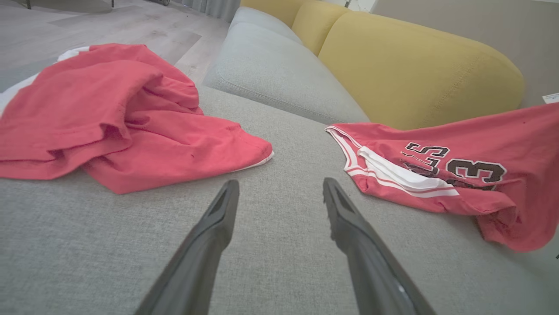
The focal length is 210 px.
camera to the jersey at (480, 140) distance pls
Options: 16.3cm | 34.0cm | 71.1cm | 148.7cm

34.0cm

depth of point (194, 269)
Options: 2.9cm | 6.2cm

6.2cm

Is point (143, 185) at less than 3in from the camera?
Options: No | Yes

No

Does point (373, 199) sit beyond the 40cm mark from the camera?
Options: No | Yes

No

